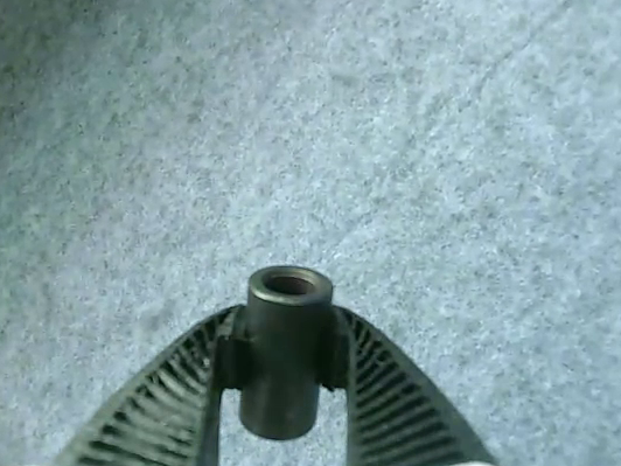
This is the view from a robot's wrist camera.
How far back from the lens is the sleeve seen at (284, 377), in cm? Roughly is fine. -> Estimated at 11 cm.
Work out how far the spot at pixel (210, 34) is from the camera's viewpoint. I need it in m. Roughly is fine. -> Approximately 0.26 m.
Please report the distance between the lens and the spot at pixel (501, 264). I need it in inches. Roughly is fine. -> 7 in, roughly.
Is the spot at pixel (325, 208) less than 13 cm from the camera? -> no
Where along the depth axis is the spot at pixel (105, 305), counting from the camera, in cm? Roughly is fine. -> The depth is 24 cm.
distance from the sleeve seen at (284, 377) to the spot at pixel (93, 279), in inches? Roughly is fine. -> It comes to 6 in.
